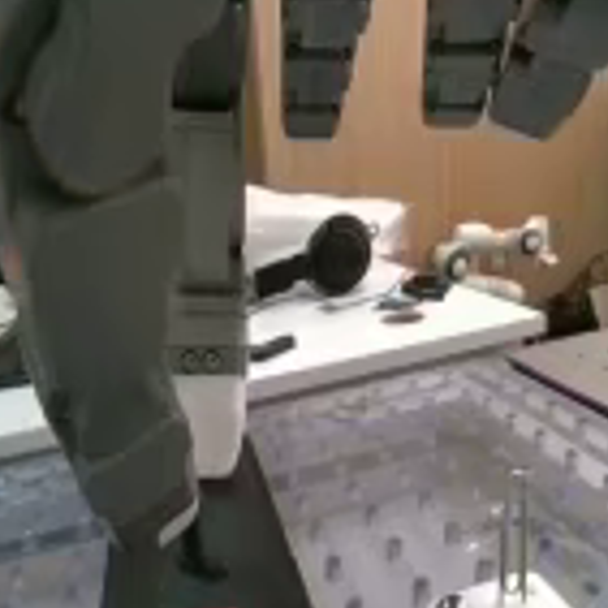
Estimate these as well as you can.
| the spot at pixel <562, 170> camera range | 3.02m |
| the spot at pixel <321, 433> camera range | 0.34m |
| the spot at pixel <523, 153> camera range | 2.94m |
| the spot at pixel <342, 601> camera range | 0.21m |
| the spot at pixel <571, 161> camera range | 3.02m |
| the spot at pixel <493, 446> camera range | 0.30m |
